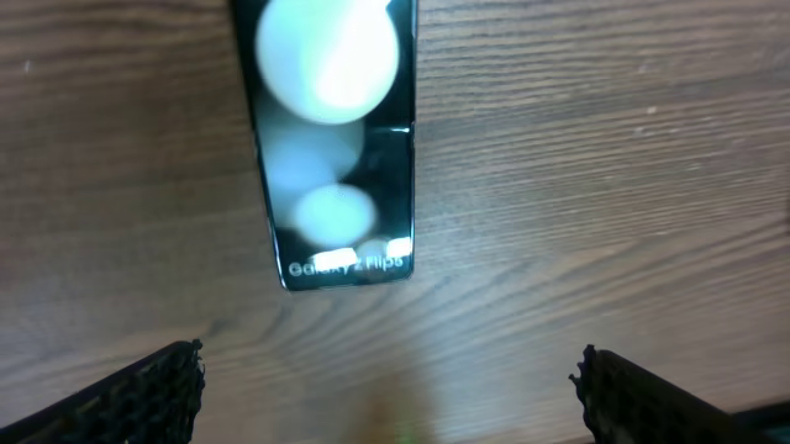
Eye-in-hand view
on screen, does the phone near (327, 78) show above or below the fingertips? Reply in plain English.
In the picture, the phone near (327, 78) is above the fingertips.

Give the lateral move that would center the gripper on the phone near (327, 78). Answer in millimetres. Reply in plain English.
Roughly 28 mm left for the phone.

